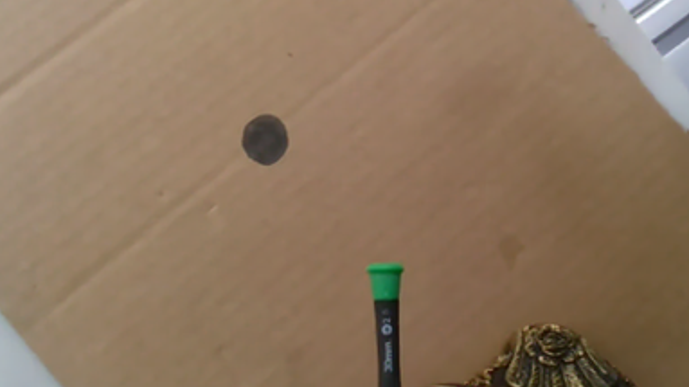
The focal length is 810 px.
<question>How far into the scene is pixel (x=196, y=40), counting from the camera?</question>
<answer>38.2 cm.</answer>
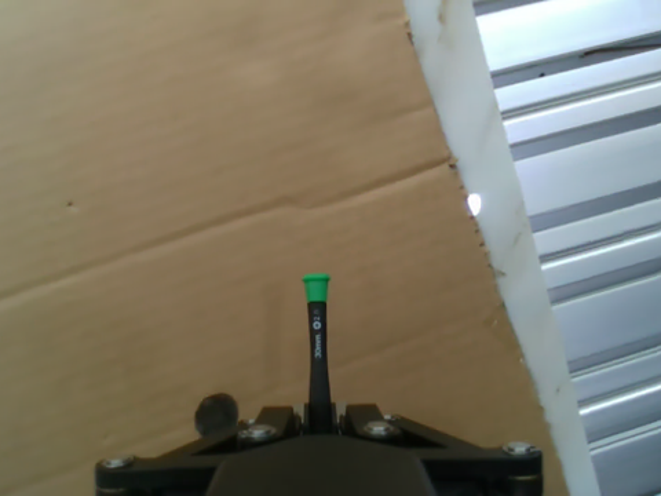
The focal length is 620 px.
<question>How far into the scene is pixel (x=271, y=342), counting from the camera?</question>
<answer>31.0 cm.</answer>
